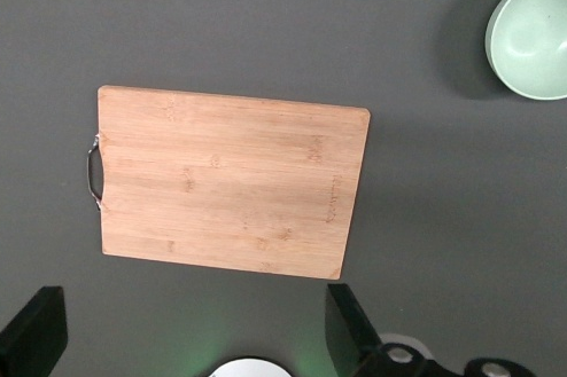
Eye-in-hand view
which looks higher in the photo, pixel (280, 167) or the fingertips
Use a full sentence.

Pixel (280, 167) is higher in the photo.

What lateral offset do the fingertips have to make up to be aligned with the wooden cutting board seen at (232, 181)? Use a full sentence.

The sideways correction needed to align the end effector with the wooden cutting board seen at (232, 181) is 0.8 inches right.

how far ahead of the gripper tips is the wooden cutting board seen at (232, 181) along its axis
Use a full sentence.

Ignoring sideways offset, the wooden cutting board seen at (232, 181) is ahead of the fingertips along the gripper's axis by 16.0 inches.

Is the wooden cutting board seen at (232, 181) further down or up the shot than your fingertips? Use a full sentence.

In the shot, the wooden cutting board seen at (232, 181) appears further up.

